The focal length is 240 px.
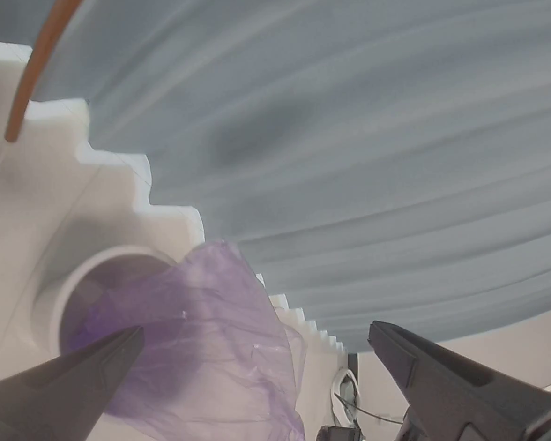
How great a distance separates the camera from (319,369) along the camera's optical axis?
1.336 meters

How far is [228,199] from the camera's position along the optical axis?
0.616m

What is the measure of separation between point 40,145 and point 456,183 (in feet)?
2.789

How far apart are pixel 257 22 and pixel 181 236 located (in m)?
0.574

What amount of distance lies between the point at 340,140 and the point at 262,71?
16.5 centimetres

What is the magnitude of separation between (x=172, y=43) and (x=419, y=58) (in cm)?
38.9

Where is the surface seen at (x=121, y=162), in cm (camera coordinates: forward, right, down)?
(51.7, -37.7, -14.0)

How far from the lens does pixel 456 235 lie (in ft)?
1.906

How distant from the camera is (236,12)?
25.2 centimetres

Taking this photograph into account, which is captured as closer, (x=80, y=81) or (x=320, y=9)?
(x=320, y=9)

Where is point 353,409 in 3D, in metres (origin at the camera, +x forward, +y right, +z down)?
(1.539, 0.617, 1.423)

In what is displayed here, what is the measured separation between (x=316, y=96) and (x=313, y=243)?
0.422 metres

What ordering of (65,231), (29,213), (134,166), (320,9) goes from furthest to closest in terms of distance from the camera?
(134,166) > (65,231) > (29,213) > (320,9)

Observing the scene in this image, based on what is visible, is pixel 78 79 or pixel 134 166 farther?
pixel 134 166

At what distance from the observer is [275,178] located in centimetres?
54.9

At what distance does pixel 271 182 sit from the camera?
1.828 ft

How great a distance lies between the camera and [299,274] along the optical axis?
0.843 meters

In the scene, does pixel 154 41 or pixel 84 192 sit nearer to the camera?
pixel 154 41

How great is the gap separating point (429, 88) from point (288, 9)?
0.240 meters

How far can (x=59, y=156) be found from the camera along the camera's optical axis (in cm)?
37.6

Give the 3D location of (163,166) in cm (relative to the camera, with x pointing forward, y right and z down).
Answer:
(53.2, -26.5, -12.8)

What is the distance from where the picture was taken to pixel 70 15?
14.7 centimetres

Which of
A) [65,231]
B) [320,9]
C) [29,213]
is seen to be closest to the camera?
[320,9]
